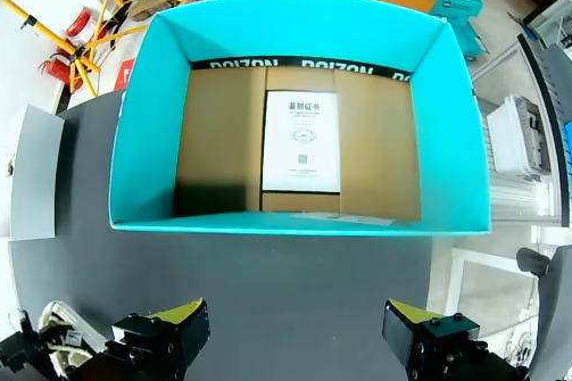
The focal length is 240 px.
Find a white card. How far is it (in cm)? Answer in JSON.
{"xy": [300, 126], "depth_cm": 34.6}
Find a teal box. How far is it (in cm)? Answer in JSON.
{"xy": [220, 31], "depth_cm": 24.7}
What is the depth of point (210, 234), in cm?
34.9
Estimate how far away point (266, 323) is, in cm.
35.2
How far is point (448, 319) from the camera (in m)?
0.08
